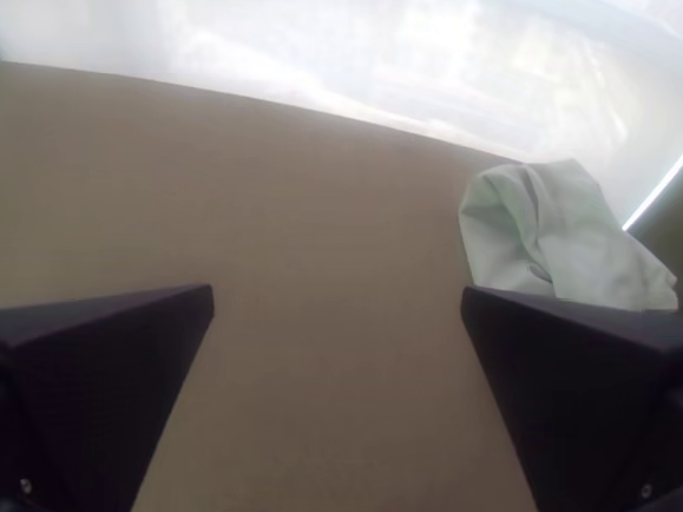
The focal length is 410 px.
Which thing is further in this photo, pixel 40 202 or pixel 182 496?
pixel 40 202

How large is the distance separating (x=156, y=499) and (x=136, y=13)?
0.91m

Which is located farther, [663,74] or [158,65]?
[158,65]

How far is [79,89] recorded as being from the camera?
54.7 cm

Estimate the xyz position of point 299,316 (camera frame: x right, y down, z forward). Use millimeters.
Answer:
(-41, 60, 397)

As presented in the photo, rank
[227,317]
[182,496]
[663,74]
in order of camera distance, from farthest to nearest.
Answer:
[663,74]
[227,317]
[182,496]

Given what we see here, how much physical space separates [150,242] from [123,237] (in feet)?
0.12

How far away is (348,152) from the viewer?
0.51 meters

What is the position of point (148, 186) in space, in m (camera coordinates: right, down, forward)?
(-0.241, -0.079, 0.458)

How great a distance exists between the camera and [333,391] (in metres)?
0.36

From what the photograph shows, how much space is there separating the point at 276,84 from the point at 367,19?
264 mm

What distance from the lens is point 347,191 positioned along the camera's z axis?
0.48 m

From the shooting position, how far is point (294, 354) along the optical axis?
0.38 m

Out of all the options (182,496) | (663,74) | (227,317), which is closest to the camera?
(182,496)

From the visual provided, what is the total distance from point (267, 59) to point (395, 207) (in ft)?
1.61

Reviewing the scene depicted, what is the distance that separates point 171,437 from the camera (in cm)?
32.1

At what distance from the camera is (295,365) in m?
0.37

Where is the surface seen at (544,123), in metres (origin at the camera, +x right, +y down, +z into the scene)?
(0.399, -0.247, 0.690)

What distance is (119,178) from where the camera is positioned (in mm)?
462

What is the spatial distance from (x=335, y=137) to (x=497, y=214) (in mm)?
234

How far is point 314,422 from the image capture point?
1.133 feet

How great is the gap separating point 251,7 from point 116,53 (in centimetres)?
43.3

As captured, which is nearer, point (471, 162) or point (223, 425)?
point (223, 425)
